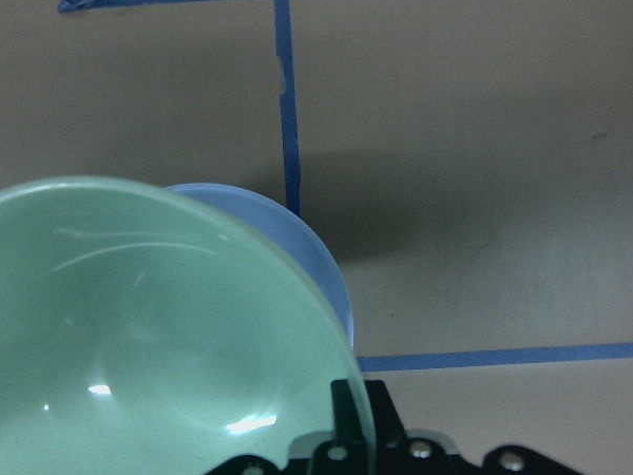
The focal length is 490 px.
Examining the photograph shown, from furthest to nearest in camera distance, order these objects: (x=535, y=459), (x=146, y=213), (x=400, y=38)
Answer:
(x=400, y=38), (x=146, y=213), (x=535, y=459)

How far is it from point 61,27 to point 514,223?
308mm

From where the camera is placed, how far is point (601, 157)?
0.306 m

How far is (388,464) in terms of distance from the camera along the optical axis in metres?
0.113

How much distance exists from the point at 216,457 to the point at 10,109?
252mm

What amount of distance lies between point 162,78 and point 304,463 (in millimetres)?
264

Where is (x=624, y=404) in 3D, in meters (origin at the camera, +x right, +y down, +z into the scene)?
(0.210, 0.114, 0.332)

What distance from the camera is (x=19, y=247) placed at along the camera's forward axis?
0.563 ft

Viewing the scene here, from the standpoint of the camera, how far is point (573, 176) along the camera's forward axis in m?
0.309

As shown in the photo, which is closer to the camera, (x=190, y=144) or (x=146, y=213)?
(x=146, y=213)

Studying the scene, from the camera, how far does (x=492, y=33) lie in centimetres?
29.6

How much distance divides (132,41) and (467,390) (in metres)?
0.313

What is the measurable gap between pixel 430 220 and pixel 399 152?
0.048m

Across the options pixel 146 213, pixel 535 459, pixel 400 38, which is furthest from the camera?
pixel 400 38

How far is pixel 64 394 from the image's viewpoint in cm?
19.5

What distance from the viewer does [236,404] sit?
20.6 cm

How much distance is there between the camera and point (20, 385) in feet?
0.616

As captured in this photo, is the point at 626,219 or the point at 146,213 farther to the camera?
the point at 626,219

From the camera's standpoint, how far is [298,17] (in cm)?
30.0

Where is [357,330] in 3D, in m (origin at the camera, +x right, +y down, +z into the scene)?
(0.027, 0.062, 0.326)

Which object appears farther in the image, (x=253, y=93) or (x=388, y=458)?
(x=253, y=93)

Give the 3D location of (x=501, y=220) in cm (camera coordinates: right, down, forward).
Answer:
(11.9, -1.1, 31.5)

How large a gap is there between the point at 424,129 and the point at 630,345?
0.201 meters
